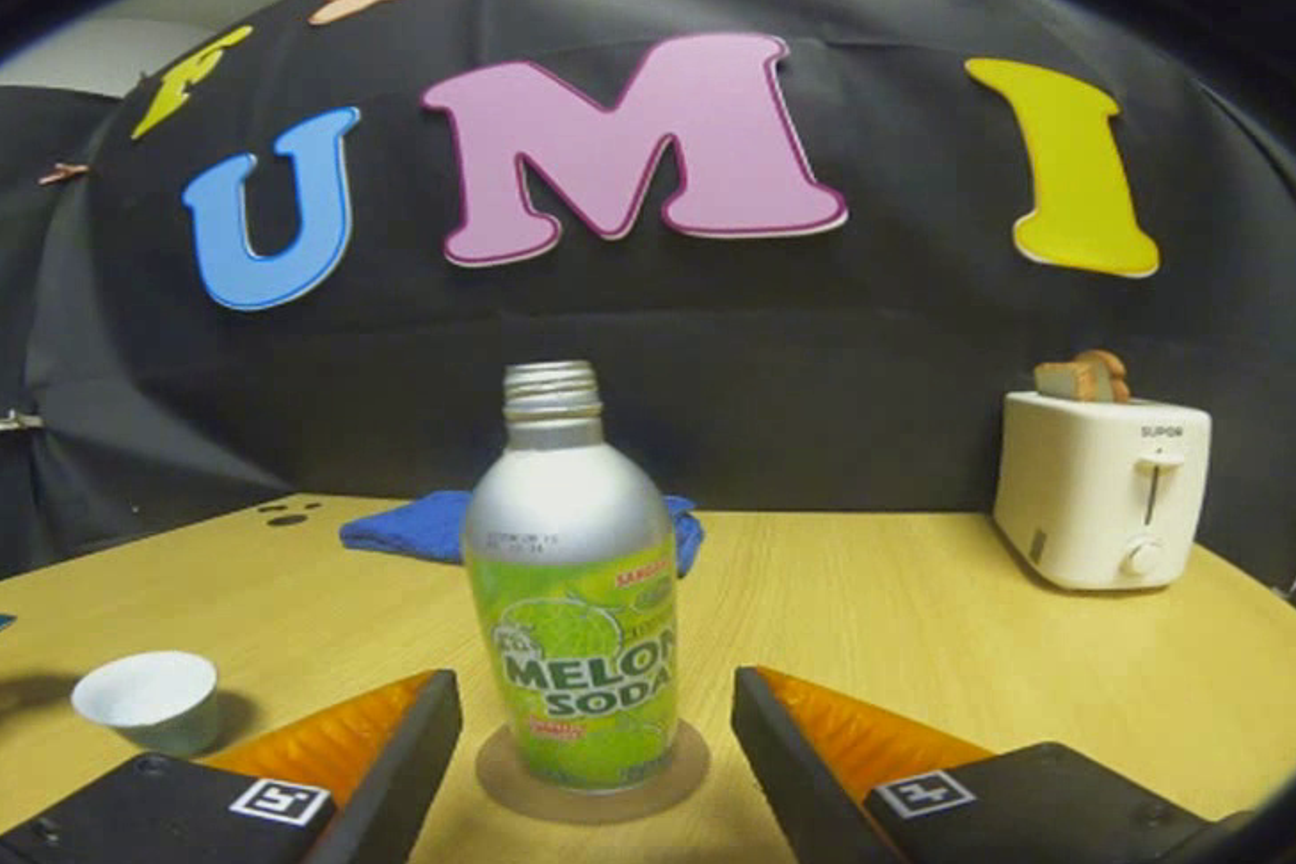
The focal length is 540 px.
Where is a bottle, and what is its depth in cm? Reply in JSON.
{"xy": [566, 527], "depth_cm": 13.9}
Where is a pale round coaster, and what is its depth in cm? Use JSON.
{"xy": [536, 797], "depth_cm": 17.7}
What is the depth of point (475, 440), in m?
0.567
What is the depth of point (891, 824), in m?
0.060
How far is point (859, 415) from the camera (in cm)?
43.8
